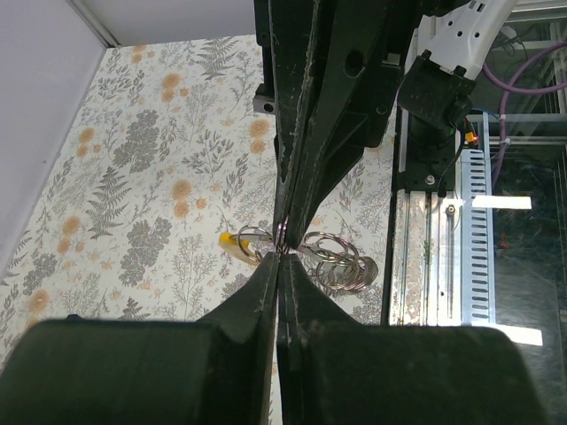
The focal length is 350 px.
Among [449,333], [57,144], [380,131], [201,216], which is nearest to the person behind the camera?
[449,333]

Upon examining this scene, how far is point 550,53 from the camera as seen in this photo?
1.821 feet

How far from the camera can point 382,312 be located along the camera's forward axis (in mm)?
472

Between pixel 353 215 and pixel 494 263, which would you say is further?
pixel 353 215

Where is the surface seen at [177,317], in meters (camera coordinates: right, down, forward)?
(-0.169, 0.157, 0.538)

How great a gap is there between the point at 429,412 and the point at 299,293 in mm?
68

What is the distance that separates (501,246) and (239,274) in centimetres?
37.5

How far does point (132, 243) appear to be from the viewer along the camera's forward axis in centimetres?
61.1

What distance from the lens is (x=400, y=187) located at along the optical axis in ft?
1.732

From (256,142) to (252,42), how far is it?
26.0cm

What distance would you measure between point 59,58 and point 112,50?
0.419 ft

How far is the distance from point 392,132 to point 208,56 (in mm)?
442

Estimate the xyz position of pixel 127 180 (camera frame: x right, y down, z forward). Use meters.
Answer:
(-0.310, -0.073, 0.671)

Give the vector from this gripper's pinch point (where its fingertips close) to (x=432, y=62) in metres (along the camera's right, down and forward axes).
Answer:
(0.182, -0.207, 0.265)

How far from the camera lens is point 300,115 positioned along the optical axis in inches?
5.65

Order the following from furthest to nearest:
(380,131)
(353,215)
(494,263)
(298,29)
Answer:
(353,215)
(494,263)
(380,131)
(298,29)

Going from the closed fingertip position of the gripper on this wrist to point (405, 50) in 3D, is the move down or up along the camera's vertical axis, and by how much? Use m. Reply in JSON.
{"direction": "up", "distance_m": 0.098}

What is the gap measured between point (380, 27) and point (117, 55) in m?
0.893

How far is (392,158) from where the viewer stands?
55.2 centimetres

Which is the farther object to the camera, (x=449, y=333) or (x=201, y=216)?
(x=201, y=216)

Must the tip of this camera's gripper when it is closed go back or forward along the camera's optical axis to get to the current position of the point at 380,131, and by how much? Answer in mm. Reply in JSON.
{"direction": "forward", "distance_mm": 40}

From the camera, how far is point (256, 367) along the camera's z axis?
5.0cm

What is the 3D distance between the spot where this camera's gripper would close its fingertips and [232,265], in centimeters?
41.1

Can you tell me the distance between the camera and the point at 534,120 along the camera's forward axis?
1.691 ft

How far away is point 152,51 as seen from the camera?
0.804m

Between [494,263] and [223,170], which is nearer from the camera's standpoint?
[494,263]

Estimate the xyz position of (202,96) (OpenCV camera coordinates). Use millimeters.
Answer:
(-171, -247, 706)
